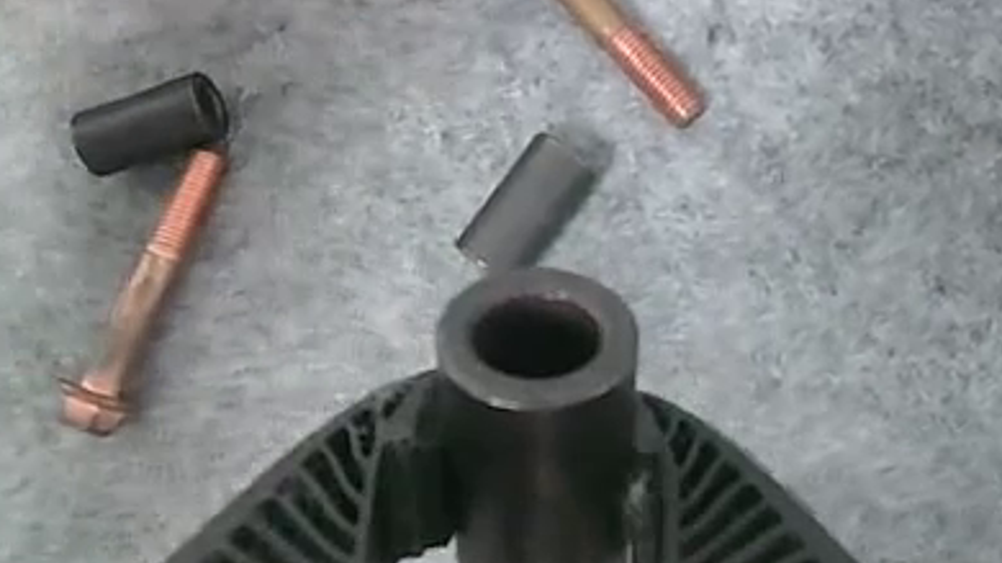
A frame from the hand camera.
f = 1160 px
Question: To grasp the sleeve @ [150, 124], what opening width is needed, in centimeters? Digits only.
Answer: 1.8

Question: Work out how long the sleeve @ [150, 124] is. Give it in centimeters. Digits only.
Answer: 3.7

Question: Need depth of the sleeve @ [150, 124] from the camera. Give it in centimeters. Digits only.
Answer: 29.0

